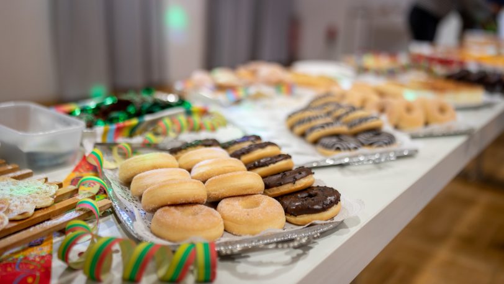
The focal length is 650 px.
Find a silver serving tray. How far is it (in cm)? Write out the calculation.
Location: (228, 245)
Edge pixels: (116, 215), (339, 223)
Apparent span = √((339 - 116)² + (223 - 215)²) = 223 px
True span ≈ 27.1 cm
Distance = focal length · true span / apparent span = 650 · 27.1 / 223 = 79.0 cm
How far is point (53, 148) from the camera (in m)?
0.981
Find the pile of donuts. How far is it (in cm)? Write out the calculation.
Location: (224, 189)
Edge pixels: (120, 180), (339, 195)
Apparent span = √((339 - 120)² + (195 - 180)²) = 220 px
True span ≈ 28.6 cm
Distance = focal length · true span / apparent span = 650 · 28.6 / 220 = 84.5 cm
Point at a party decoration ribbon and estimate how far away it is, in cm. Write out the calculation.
Location: (131, 252)
Edge pixels: (65, 237), (215, 271)
Apparent span = √((215 - 65)² + (271 - 237)²) = 154 px
True span ≈ 16.8 cm
Distance = focal length · true span / apparent span = 650 · 16.8 / 154 = 70.9 cm
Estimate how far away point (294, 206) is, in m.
0.838
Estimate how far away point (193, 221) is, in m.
0.768
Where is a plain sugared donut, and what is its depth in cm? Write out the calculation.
Location: (187, 223)
Edge pixels: (151, 222), (223, 223)
Apparent span = √((223 - 151)² + (223 - 222)²) = 72 px
True span ≈ 8.6 cm
Distance = focal length · true span / apparent span = 650 · 8.6 / 72 = 77.6 cm
